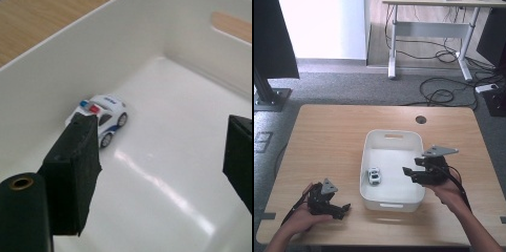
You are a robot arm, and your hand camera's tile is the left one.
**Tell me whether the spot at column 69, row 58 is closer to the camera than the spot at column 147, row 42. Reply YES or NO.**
YES.

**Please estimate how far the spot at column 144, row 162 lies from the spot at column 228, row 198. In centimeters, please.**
7.9 centimeters.

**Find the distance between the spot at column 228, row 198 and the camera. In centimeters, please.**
21.5 centimeters.

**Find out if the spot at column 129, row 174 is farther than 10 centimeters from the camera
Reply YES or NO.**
YES.

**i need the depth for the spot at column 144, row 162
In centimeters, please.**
24.4 centimeters.

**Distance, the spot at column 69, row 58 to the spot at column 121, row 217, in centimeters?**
14.5 centimeters.

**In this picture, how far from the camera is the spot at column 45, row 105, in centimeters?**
24.6 centimeters.

